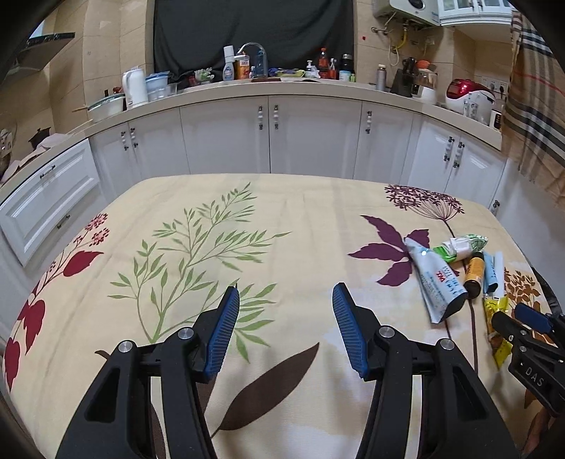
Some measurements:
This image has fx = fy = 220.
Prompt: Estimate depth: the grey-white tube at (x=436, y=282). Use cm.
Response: That's 15.4 centimeters.

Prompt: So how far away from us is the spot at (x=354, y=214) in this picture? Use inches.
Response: 10.8 inches.

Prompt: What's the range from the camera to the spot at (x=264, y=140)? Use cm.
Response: 95.7 centimeters, roughly.

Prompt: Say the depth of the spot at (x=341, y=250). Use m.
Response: That's 0.224 meters.

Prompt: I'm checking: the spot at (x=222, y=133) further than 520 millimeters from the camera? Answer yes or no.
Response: yes

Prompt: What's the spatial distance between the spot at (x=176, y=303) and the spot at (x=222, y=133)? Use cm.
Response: 95.7 centimeters or so.

